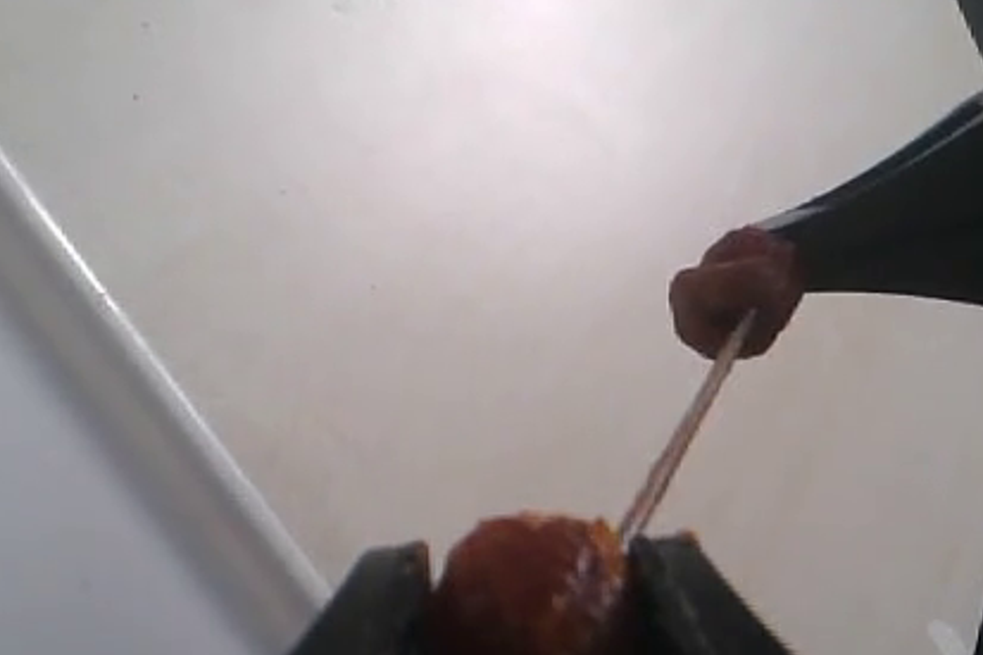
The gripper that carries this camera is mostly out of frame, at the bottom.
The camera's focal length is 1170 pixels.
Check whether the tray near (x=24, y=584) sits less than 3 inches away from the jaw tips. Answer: no
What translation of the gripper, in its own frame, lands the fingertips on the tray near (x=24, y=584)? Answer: left: 4.1 inches, down: 2.7 inches and forward: 4.4 inches
